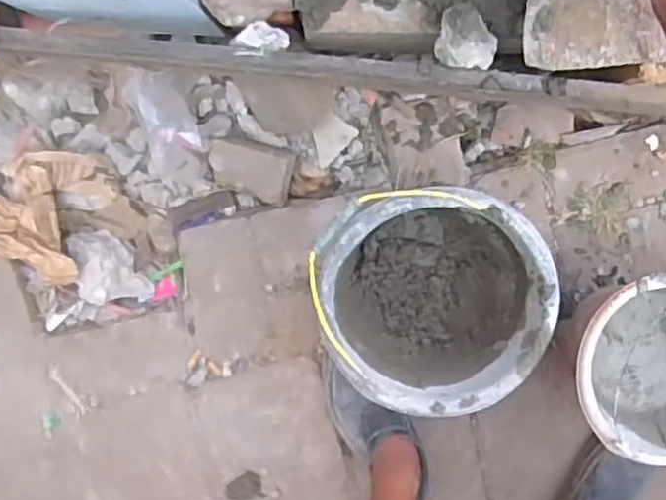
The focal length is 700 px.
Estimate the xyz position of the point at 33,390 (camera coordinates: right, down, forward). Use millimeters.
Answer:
(-425, 202, 1081)

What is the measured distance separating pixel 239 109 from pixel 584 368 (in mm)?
593

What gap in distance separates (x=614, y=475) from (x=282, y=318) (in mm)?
550

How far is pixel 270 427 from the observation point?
3.493 feet

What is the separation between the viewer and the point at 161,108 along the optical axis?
0.910m

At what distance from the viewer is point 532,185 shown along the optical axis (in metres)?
1.006

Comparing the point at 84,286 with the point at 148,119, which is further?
the point at 84,286

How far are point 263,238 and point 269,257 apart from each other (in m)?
0.028

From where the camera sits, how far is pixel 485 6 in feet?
2.534

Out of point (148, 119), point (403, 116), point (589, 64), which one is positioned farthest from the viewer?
point (403, 116)

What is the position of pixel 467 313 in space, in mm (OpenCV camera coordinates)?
(195, 92, 995)

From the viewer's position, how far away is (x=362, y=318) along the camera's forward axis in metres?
0.981

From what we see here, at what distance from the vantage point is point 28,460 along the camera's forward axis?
110.0 cm

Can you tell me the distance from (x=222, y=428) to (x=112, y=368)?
0.590ft

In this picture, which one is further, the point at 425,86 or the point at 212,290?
the point at 212,290

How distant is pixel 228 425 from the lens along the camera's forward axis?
1.075 m

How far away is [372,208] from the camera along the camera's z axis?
2.663 ft

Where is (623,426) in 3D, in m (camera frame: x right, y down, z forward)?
(0.395, 0.240, 0.912)

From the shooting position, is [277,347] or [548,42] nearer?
[548,42]

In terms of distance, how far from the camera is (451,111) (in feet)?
3.257

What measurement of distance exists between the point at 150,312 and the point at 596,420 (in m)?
0.653

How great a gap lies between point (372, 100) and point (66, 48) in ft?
1.327

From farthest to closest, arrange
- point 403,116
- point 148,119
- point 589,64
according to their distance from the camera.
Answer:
point 403,116, point 148,119, point 589,64
